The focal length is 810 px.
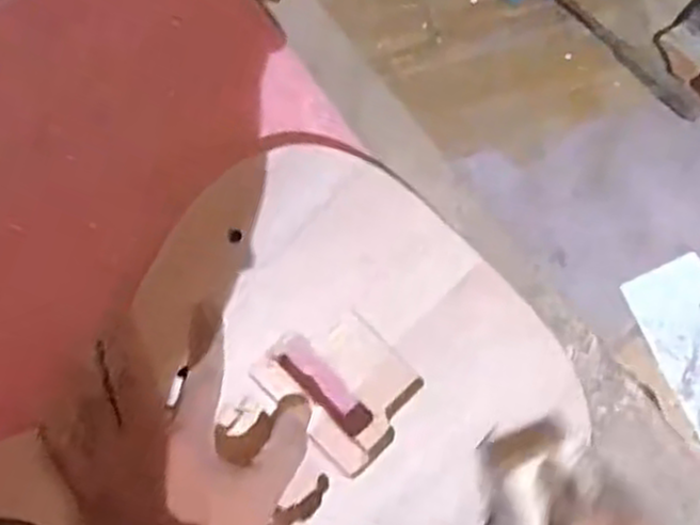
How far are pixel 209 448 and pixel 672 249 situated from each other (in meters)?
0.71

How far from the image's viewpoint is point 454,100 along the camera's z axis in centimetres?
100.7

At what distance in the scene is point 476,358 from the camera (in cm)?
49.9

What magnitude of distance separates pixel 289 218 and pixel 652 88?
2.149 feet

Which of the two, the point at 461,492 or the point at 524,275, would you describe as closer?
the point at 461,492

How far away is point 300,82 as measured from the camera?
0.58 m

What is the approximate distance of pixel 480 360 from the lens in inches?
19.61

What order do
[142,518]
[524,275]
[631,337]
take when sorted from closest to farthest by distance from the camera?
1. [142,518]
2. [524,275]
3. [631,337]

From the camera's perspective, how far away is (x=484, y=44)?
1009 millimetres

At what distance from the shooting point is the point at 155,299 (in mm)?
509

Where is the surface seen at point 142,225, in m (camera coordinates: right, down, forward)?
(-0.149, -0.026, 0.592)

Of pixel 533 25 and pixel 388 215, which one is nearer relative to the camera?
pixel 388 215

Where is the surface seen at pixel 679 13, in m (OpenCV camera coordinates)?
(0.420, -0.317, 1.015)

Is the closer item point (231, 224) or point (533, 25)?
point (231, 224)

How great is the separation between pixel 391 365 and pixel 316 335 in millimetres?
51

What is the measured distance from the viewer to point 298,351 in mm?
512

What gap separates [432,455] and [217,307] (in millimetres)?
161

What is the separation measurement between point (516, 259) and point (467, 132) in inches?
18.25

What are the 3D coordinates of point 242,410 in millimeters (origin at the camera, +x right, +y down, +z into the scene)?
(-67, 93, 508)

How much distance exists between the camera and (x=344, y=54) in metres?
0.60

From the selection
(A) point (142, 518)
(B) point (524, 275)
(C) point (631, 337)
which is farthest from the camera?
(C) point (631, 337)

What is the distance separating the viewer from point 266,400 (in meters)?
0.50

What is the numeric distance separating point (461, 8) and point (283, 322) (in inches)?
25.12
